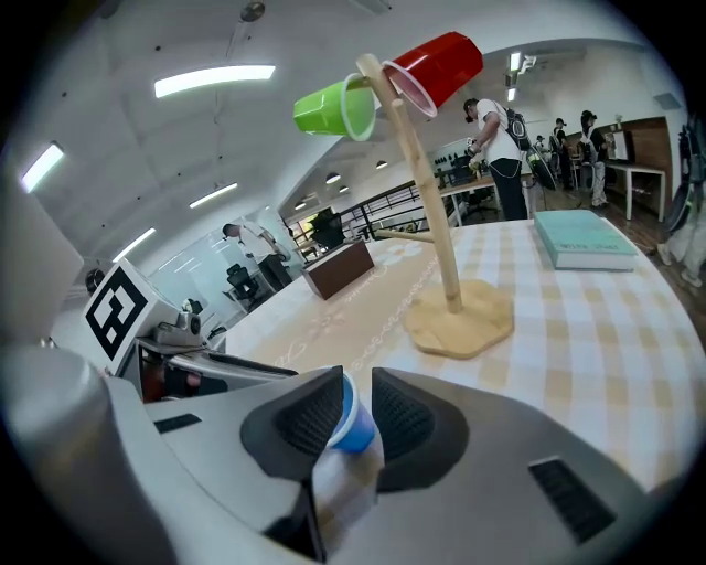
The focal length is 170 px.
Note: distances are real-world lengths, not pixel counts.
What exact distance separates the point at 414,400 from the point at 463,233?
554 millimetres

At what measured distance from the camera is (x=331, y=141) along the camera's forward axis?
8.685ft

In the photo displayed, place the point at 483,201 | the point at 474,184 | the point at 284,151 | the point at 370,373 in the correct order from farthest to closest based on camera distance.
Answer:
the point at 284,151
the point at 483,201
the point at 474,184
the point at 370,373

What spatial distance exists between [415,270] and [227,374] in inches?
15.73

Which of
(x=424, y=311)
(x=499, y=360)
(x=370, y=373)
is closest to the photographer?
(x=499, y=360)

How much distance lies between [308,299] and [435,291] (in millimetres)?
407

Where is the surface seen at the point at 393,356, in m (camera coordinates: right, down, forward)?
(0.051, 0.099, 0.219)

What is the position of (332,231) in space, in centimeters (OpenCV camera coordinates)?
(-37.3, -86.2, 253.6)

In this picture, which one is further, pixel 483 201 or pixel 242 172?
pixel 242 172

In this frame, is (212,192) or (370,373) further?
(212,192)

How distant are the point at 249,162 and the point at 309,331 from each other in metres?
5.660

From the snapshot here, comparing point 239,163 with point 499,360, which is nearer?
point 499,360

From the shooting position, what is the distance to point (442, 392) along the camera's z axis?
6.5 cm

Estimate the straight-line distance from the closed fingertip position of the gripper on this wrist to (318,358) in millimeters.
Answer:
201

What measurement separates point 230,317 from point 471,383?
16.251ft

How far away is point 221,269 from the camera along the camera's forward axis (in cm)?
365.3

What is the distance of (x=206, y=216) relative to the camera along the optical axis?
138.50 inches

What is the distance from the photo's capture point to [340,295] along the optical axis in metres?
0.466

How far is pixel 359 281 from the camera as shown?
490 millimetres

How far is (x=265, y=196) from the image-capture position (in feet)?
14.521

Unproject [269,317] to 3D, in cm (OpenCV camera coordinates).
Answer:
(-32.2, 11.6, 57.5)

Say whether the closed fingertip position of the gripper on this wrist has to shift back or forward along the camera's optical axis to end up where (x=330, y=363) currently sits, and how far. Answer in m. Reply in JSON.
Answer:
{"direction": "forward", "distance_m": 0.151}

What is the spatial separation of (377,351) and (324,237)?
233.6cm

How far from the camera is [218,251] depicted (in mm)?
3640

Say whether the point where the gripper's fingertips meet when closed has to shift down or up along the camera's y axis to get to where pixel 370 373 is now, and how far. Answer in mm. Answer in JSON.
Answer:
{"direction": "down", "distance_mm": 66}

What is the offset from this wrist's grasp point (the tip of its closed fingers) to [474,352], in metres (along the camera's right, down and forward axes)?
(0.142, 0.023, 0.053)

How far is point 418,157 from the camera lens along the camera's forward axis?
0.437 feet
